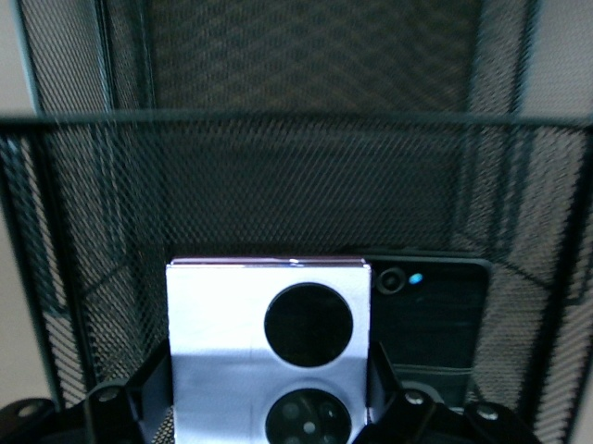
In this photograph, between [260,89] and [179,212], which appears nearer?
[260,89]

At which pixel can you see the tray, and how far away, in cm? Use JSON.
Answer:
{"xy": [278, 184], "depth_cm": 28.5}

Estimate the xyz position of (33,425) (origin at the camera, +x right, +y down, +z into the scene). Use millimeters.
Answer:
(-71, 55, 96)

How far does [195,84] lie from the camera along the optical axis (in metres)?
0.262

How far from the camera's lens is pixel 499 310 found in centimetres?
22.6

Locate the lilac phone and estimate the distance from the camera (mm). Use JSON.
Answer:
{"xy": [222, 315], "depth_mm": 136}

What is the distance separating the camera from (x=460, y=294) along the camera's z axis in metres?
0.161

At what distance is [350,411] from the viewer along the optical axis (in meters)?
0.138

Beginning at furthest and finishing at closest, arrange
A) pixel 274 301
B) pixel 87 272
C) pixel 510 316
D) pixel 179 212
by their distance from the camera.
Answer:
pixel 179 212
pixel 510 316
pixel 87 272
pixel 274 301

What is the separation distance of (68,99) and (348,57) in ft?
0.607

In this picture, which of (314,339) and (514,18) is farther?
(514,18)

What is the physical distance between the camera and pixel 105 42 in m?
0.193

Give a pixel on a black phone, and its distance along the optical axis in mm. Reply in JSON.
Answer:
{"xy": [430, 319], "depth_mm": 164}

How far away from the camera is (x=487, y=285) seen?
160 millimetres

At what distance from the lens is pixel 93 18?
0.180 metres

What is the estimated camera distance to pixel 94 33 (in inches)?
7.14

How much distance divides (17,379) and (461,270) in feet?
1.302

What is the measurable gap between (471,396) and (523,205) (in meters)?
0.108

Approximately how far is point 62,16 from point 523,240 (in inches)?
10.12

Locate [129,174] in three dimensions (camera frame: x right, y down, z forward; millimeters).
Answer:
(-106, -31, 222)
